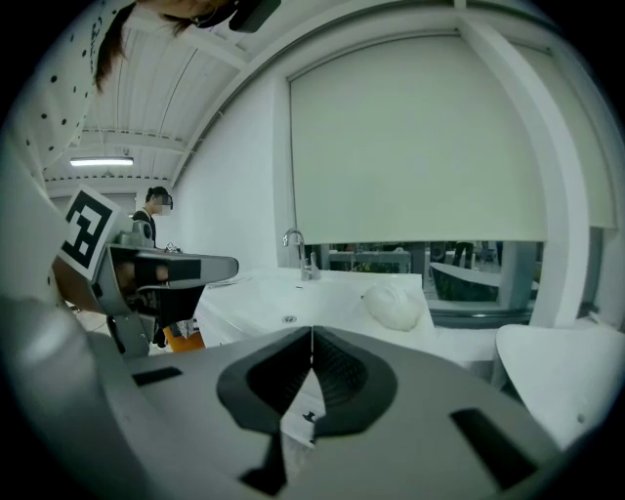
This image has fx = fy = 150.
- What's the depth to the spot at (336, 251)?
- 1.470 m
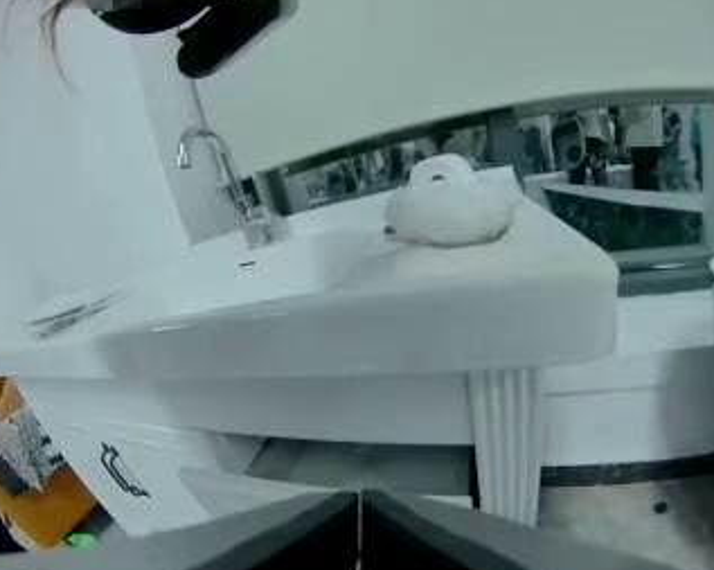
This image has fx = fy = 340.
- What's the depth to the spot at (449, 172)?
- 0.347 m
